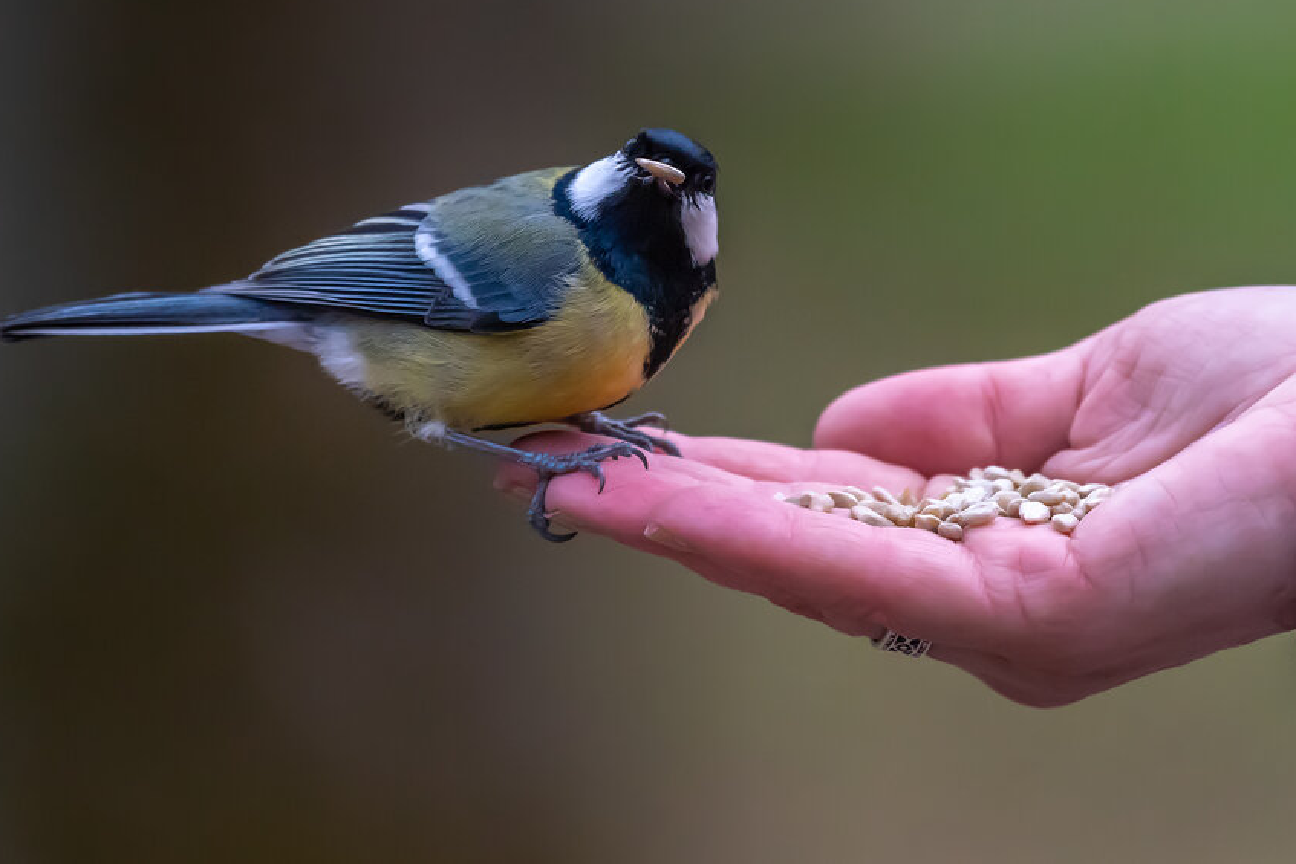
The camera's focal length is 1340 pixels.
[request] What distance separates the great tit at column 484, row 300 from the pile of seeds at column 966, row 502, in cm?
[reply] About 9.6 centimeters
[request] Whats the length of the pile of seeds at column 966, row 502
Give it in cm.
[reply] About 5.9 centimeters
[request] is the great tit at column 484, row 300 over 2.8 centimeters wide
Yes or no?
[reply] Yes
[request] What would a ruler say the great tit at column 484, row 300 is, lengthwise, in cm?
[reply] About 13.2 centimeters
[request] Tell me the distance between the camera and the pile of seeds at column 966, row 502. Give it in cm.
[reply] About 24.3 centimeters
